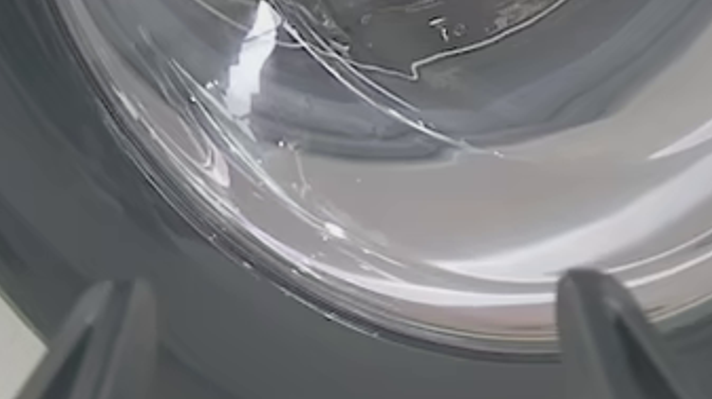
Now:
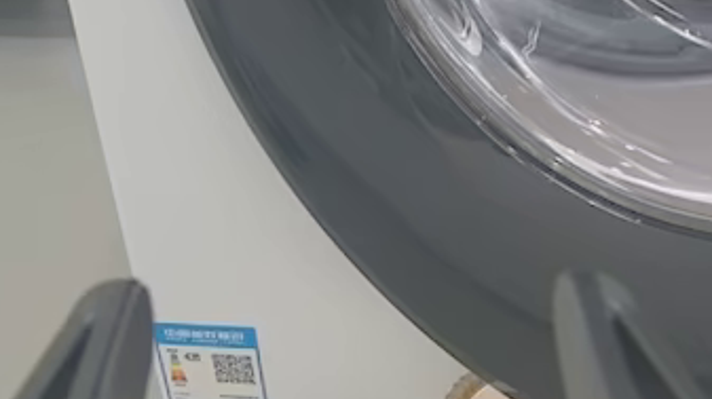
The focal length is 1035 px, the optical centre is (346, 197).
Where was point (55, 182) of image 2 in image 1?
out of view
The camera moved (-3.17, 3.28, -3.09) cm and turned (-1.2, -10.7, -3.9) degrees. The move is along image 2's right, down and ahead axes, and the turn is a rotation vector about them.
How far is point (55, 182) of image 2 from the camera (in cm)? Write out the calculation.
Same point in image 1: out of view, so can't triangulate
Estimated depth ≈ 87.5 cm
